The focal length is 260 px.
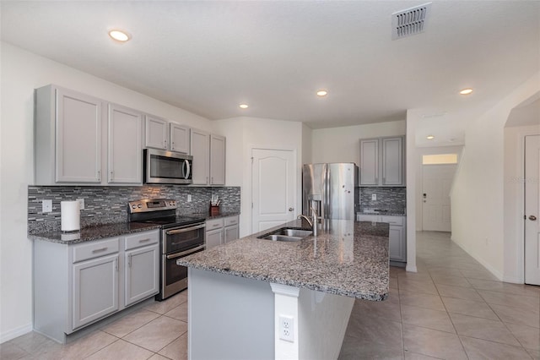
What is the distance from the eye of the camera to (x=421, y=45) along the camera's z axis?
7.18 feet

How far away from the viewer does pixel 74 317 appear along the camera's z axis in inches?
85.7

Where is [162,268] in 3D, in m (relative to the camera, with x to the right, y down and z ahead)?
(-1.21, 0.99, 2.97)

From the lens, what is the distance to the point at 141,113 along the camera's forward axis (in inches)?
120

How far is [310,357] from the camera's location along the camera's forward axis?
1.40 m

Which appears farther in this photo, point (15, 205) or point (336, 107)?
point (336, 107)

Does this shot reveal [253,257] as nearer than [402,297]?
Yes

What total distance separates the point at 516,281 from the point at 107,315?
4.93 metres

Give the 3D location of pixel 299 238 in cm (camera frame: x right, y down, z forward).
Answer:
(27, 52, 236)

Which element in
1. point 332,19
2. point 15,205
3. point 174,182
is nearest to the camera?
point 332,19

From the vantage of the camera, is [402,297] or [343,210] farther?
[343,210]

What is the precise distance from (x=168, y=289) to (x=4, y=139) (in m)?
2.08

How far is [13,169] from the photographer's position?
2260mm

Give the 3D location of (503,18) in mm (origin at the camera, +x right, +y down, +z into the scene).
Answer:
(1627, -1127, 1848)

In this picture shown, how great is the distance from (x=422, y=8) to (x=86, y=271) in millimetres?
3235

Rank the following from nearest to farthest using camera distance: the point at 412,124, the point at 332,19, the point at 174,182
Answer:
the point at 332,19 → the point at 174,182 → the point at 412,124

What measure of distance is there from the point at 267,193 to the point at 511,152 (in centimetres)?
350

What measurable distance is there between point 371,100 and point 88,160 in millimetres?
3413

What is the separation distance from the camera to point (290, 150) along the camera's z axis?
15.4 ft

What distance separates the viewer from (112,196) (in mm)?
3049

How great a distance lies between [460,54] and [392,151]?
2.29 meters

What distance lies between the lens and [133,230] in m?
2.66

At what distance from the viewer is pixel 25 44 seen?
2234mm
